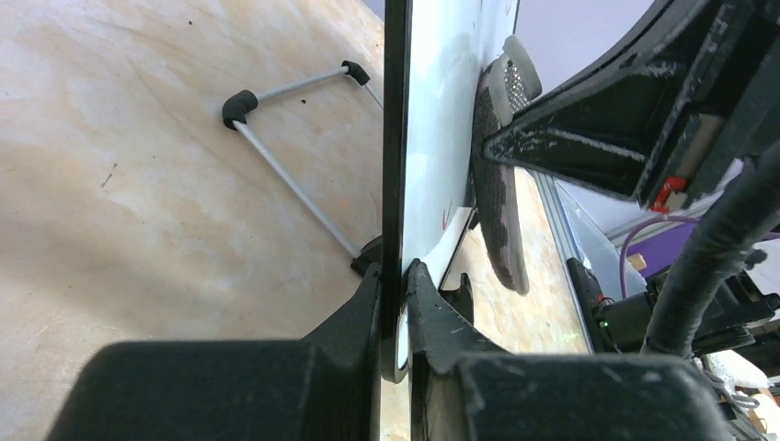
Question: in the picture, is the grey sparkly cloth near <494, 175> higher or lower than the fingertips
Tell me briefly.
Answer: The grey sparkly cloth near <494, 175> is higher in the picture.

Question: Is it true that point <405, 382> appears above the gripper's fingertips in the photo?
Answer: No.

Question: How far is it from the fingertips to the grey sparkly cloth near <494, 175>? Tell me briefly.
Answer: The grey sparkly cloth near <494, 175> is located 101 millimeters from the end effector's fingertips.

